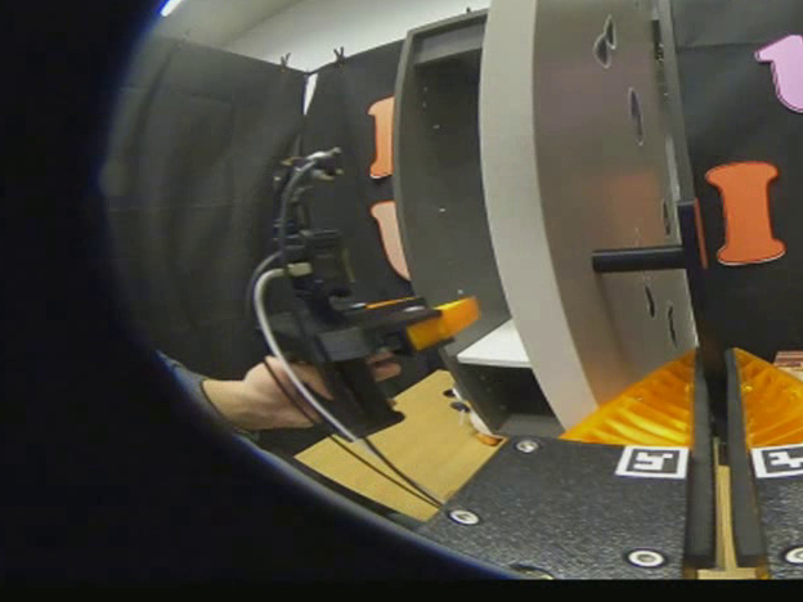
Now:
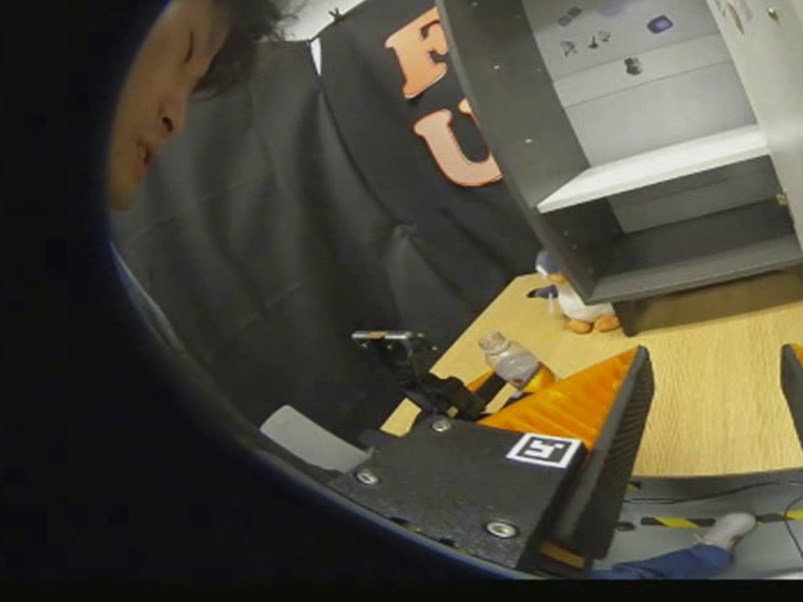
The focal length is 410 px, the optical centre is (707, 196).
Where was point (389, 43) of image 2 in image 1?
[372, 109]
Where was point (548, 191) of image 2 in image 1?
[469, 337]
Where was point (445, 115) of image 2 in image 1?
[405, 206]
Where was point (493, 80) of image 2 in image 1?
[436, 222]
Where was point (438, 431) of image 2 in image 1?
on the gripper
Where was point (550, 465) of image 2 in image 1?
on the gripper
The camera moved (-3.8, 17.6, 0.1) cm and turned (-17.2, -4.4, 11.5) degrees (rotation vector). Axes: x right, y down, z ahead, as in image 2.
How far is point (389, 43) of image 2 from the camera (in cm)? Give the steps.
In image 1: (372, 109)
Lens distortion: too large to triangulate
Depth by eye ≈ 92.1 cm
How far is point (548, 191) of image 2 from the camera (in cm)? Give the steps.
In image 1: (469, 337)
Lens distortion: too large to triangulate
Depth by eye ≈ 68.6 cm
